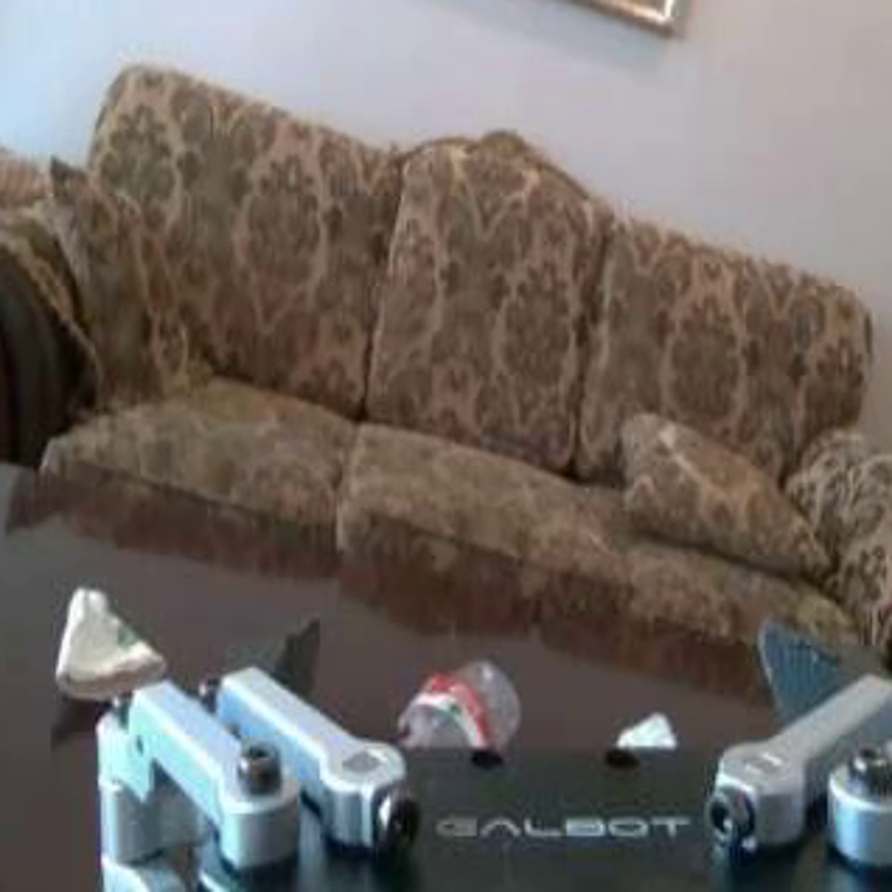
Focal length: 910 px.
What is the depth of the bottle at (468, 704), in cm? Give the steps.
Actual size ~ 11.0 cm
Opposite edges: (411, 702), (520, 706)
Size in pixels = sqrt((520 - 411)**2 + (706 - 702)**2) = 109 px
Depth = focal length * actual size / size in pixels = 910 * 11.0 / 109 = 91.8 cm
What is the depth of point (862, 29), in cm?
265.6
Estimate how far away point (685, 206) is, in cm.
265.7
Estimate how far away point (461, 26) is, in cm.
256.1
